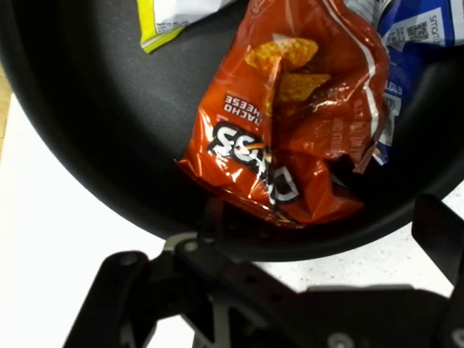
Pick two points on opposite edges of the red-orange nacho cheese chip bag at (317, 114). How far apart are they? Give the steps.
Physical size ~ 9.1 cm
Opposite edges: (214, 78), (377, 136)
Size in pixels = sqrt((377 - 214)**2 + (136 - 78)**2) = 173 px
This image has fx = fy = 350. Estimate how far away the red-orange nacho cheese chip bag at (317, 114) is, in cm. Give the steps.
Depth = focal length * physical size / size in pixels = 350 * 9.1 / 173 = 18.4 cm
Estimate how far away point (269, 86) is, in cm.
16.4
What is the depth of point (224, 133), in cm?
20.3
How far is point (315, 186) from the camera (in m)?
0.207
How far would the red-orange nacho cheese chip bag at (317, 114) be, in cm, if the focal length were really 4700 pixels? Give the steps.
Depth = focal length * physical size / size in pixels = 4700 * 9.1 / 173 = 247.2 cm
